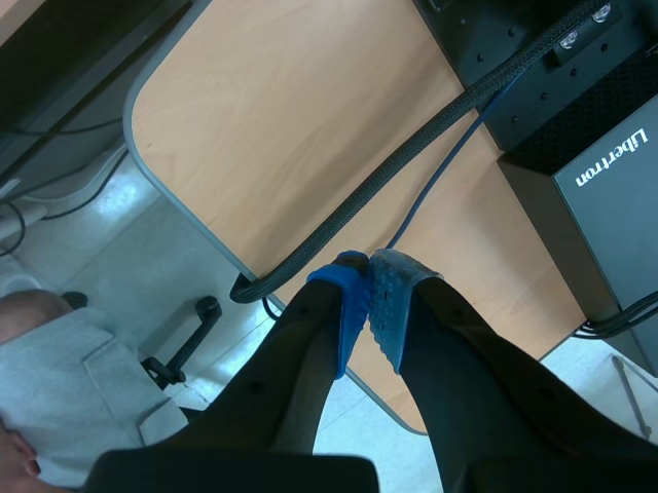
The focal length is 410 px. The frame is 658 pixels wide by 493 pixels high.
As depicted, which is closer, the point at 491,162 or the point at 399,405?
the point at 491,162

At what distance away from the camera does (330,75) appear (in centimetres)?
31.0

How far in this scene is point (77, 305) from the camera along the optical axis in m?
1.060

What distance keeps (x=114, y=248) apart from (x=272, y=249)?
33.55 inches

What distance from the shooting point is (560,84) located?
1.100 feet

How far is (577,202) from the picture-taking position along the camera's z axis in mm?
303

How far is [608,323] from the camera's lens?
1.238 feet

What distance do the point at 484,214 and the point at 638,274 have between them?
0.134m

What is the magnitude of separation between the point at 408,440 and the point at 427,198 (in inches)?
52.89

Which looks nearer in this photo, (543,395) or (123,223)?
(543,395)

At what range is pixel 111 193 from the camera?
3.233 feet

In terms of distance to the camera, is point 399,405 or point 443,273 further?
point 399,405

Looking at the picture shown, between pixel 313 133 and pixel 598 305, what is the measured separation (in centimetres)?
31.2

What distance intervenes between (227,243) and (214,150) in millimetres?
78

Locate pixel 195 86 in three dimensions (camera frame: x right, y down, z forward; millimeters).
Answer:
(-101, -124, 297)

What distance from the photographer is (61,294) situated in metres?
1.054

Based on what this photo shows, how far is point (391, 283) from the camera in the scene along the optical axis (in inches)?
4.45

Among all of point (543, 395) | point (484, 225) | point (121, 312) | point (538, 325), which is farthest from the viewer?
point (121, 312)

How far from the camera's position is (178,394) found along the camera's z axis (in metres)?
1.231

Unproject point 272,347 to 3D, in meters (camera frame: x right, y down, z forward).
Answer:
(-0.012, 0.018, 0.078)

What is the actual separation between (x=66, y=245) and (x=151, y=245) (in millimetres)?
205

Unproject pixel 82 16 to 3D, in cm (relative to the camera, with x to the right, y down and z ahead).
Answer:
(-24.7, -23.6, 39.6)

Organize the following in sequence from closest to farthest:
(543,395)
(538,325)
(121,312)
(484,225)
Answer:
(543,395), (484,225), (538,325), (121,312)
